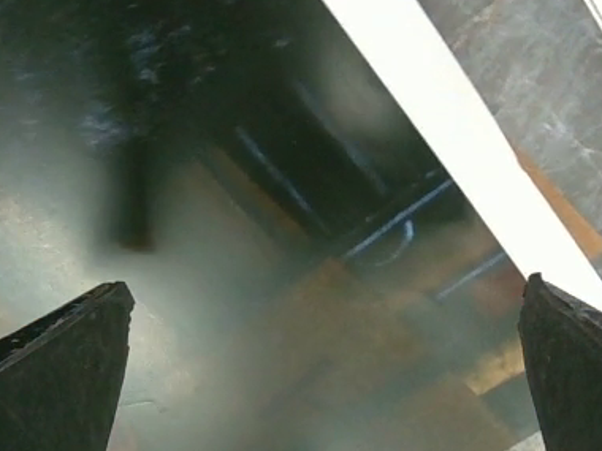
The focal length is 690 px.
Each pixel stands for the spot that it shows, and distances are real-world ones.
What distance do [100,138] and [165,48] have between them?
0.03 metres

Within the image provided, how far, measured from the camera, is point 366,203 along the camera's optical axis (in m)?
0.17

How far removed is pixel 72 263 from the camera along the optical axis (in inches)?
6.60

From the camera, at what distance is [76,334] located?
0.387 ft

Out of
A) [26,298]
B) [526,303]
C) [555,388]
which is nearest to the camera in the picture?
[555,388]

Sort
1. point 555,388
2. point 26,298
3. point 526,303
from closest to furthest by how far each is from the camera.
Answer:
point 555,388 < point 526,303 < point 26,298

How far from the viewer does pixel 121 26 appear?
14.8 centimetres

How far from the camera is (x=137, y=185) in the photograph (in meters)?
0.16

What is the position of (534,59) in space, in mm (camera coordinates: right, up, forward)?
(56, 40, 161)

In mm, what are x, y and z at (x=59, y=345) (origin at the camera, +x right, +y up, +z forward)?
(-38, -19, 111)

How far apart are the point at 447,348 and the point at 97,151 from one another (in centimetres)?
10.5

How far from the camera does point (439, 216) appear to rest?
17.2 cm

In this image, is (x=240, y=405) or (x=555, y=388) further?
(x=240, y=405)

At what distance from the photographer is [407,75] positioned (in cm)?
15.7

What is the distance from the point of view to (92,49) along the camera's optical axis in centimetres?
15.0

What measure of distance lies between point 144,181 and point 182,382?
0.185 feet

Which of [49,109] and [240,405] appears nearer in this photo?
[49,109]

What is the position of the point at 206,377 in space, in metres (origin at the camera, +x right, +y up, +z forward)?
(-0.025, -0.040, 0.184)

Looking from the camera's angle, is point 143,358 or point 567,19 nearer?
point 567,19

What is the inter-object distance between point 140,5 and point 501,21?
81mm

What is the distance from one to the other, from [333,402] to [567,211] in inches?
3.23

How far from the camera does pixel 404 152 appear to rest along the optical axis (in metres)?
0.17

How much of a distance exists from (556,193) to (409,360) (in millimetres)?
60
